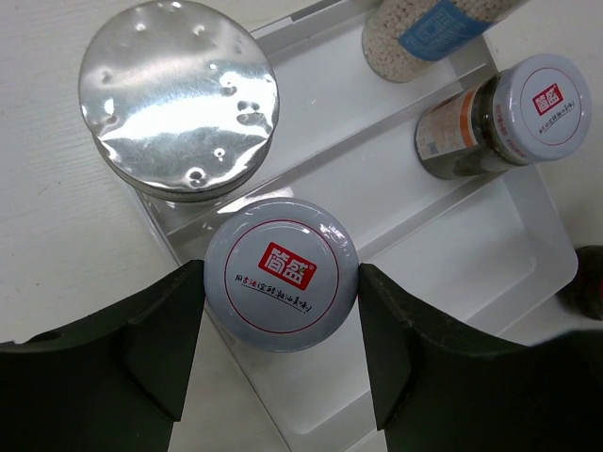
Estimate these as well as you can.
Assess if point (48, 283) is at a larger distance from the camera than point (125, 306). yes
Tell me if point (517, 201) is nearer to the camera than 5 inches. no
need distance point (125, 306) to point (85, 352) 1.2 inches
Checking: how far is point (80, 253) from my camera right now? 9.7 inches
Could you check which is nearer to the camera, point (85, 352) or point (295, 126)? point (85, 352)
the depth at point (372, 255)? 11.3 inches
